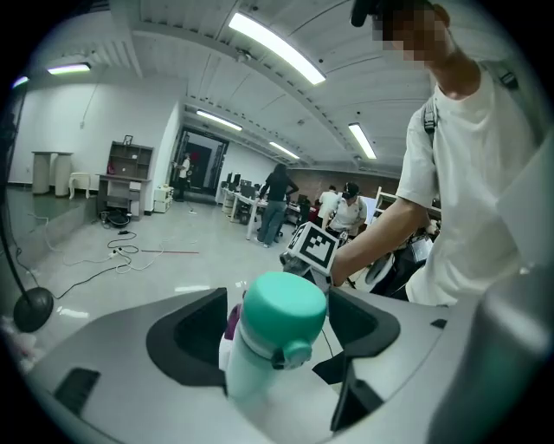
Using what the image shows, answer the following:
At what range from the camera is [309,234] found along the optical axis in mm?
207

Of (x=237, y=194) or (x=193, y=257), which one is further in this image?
(x=237, y=194)

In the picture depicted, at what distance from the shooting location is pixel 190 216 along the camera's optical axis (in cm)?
267.3

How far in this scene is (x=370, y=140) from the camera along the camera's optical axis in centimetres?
237.5

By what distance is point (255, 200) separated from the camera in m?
2.433

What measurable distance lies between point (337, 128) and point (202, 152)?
14.985 feet

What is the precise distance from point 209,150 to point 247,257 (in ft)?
15.241

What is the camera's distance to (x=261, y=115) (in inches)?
110.11

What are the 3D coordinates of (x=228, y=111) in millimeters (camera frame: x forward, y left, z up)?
(2750, 1380, 3020)

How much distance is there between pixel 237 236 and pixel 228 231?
0.257 m

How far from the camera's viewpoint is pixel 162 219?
202.2 cm

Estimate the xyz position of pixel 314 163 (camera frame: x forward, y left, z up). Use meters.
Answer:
(5.022, -1.443, 2.487)

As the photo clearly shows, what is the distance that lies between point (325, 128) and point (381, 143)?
4.476 ft

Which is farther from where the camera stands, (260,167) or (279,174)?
(260,167)

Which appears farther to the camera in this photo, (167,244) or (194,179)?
(194,179)

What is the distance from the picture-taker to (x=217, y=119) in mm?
2530

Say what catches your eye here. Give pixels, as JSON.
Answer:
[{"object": "bottle", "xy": [275, 342]}]

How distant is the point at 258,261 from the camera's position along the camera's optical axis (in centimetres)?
186.8
